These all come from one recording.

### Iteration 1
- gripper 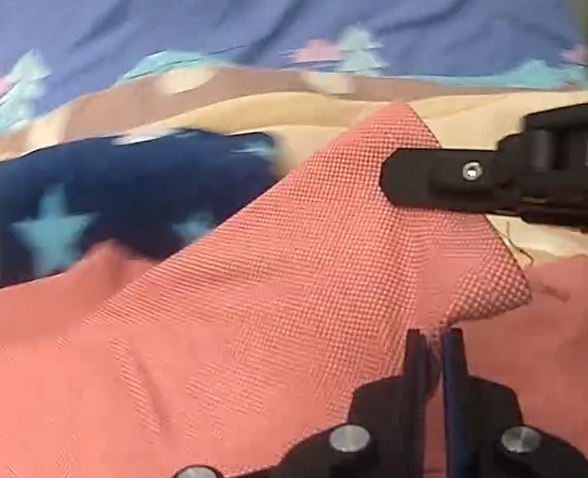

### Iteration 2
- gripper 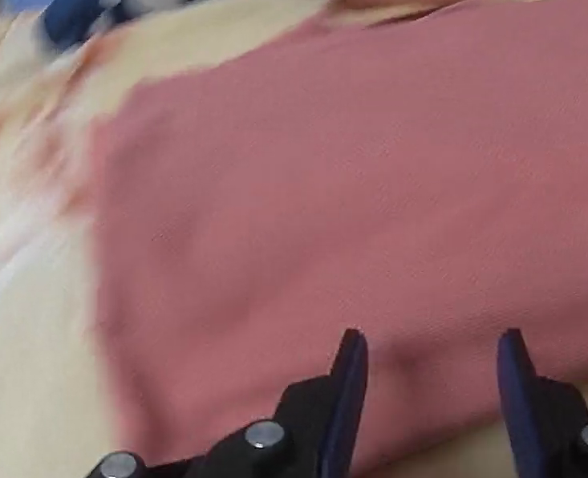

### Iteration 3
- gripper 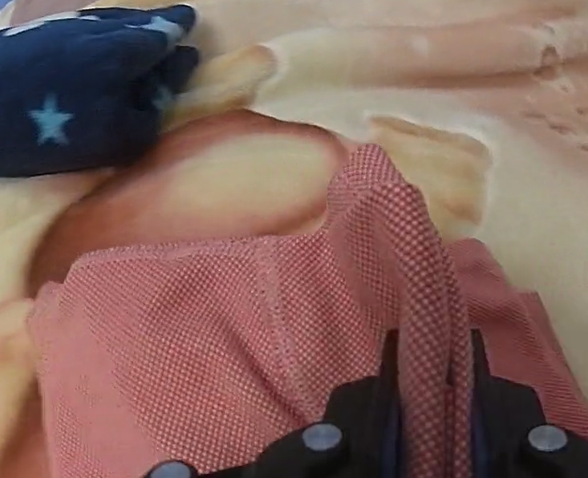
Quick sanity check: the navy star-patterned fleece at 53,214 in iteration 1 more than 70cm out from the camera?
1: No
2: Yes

1

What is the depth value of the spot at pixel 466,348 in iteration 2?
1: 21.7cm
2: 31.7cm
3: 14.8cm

3

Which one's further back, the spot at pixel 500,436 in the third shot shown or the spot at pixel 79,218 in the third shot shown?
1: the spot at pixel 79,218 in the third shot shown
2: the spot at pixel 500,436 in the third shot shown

1

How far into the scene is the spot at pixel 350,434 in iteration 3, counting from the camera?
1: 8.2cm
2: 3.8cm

1

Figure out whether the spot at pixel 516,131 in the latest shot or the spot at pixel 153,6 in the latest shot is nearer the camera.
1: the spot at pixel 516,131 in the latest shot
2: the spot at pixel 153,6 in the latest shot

1

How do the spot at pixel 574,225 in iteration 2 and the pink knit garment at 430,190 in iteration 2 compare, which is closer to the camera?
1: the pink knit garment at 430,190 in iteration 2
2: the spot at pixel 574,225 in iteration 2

2

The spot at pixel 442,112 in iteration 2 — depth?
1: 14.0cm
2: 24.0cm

2

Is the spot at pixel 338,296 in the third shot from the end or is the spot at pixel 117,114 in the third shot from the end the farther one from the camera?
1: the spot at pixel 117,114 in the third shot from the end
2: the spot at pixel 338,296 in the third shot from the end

1

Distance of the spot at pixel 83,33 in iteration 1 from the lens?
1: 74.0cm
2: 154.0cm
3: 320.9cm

1

